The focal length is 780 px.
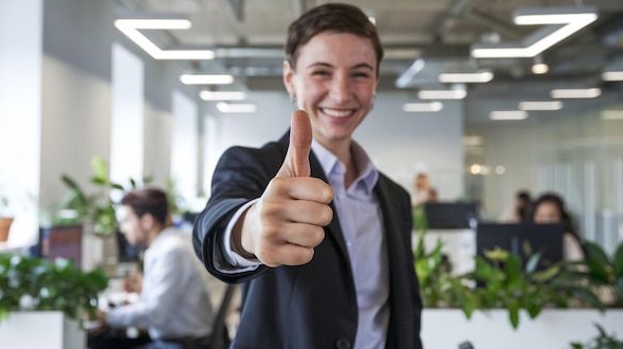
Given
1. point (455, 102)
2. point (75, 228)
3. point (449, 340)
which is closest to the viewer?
point (449, 340)

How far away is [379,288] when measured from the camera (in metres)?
1.50

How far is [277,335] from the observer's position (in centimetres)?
137

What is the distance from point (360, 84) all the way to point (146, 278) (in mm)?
2820

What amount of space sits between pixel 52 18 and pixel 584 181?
33.3ft

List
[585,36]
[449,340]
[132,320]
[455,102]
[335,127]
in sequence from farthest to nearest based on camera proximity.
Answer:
1. [455,102]
2. [585,36]
3. [132,320]
4. [449,340]
5. [335,127]

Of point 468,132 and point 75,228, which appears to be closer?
point 75,228

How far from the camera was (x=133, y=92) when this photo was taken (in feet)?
34.3

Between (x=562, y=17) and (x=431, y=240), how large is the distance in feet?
8.73

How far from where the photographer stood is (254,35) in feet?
41.2

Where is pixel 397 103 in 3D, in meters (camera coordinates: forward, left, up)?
(15.76, -1.74, 1.45)

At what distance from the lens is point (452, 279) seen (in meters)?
3.32

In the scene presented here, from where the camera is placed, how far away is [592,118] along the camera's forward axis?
13.9 meters

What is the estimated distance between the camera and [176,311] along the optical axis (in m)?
3.92

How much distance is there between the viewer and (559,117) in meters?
15.9

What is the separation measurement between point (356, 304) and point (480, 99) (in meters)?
14.6

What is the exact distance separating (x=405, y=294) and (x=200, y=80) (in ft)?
22.4

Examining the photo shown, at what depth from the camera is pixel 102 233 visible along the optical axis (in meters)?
7.37

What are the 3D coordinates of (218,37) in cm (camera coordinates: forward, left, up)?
(1236, 148, 217)

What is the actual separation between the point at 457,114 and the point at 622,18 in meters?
5.34

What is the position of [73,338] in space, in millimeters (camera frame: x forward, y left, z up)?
(3218, 983, -679)

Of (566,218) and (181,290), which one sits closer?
(181,290)

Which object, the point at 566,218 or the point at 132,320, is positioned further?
the point at 566,218
